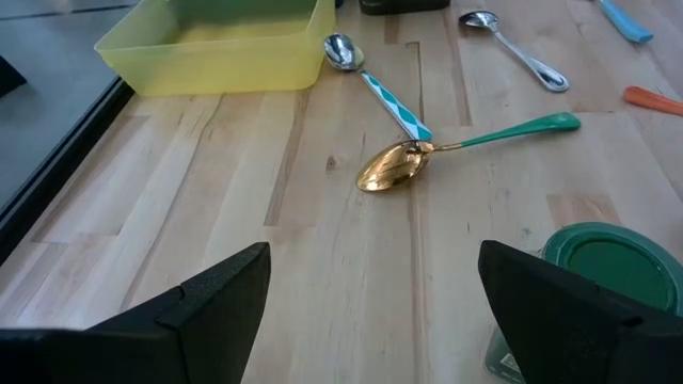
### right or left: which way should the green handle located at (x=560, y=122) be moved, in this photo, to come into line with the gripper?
left

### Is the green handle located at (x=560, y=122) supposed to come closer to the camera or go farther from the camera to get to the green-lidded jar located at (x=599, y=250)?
closer

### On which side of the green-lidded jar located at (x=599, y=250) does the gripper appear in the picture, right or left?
left

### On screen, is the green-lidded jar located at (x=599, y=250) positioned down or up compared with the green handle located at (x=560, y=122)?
down

